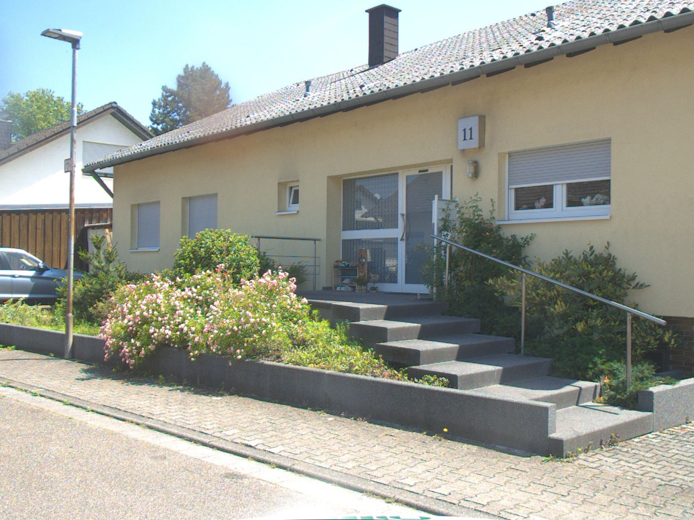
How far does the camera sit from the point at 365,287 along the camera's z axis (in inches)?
475

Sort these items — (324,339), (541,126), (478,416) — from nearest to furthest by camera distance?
(478,416), (324,339), (541,126)

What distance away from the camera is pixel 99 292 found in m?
14.1

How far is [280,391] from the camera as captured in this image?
7765 millimetres

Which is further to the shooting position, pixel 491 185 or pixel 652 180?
pixel 491 185

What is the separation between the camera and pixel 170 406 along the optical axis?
7282 mm

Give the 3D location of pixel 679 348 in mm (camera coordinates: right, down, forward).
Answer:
(3915, 997, 8313)

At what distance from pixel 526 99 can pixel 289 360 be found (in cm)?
484

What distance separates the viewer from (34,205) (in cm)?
2127

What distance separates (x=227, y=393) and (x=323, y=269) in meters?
5.29

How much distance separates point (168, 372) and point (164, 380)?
37cm

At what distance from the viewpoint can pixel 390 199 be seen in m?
12.4

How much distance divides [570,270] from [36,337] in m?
8.59

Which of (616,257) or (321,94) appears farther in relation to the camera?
(321,94)

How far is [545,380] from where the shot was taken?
716cm

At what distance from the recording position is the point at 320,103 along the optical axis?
1240cm

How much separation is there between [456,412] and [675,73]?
193 inches

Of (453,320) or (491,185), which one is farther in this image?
(491,185)

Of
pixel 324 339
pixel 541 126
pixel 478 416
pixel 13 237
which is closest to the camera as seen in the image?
pixel 478 416

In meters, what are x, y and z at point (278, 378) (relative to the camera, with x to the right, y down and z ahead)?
(-0.77, 1.25, 7.77)

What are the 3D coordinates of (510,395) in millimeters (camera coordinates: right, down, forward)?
(1376, 1088, 5918)

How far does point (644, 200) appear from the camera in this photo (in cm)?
855

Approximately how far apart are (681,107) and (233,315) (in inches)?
228
